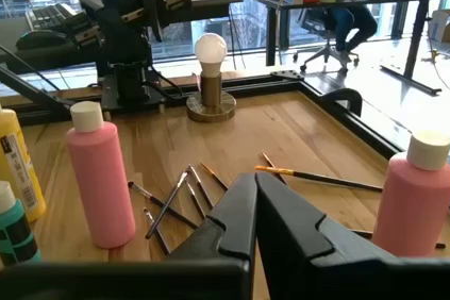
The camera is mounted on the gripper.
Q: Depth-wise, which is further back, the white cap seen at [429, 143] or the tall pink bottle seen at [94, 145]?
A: Between the tall pink bottle seen at [94, 145] and the white cap seen at [429, 143], the one that lies farther from the camera is the tall pink bottle.
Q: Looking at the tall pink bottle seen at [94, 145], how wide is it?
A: The breadth of the tall pink bottle seen at [94, 145] is about 0.046 metres.
